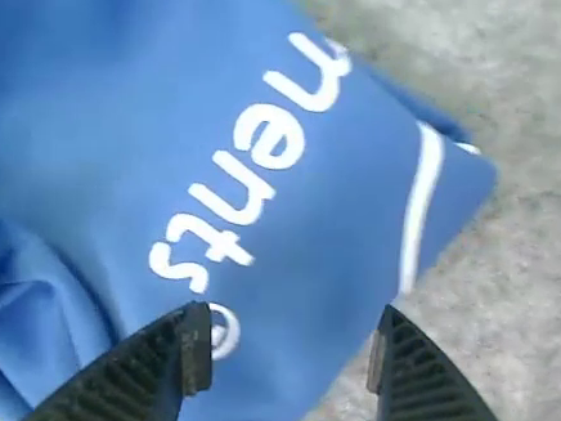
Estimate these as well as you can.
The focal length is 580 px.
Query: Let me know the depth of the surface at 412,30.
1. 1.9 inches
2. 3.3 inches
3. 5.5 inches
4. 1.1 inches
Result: 3. 5.5 inches
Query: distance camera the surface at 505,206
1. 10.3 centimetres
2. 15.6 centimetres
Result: 2. 15.6 centimetres
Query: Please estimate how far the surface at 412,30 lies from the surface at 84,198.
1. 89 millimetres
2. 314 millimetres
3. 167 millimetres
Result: 1. 89 millimetres
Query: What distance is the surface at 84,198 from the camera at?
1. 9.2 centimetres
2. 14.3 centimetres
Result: 2. 14.3 centimetres
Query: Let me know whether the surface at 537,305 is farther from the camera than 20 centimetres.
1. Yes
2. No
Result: 2. No
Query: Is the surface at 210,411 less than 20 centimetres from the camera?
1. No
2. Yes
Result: 2. Yes
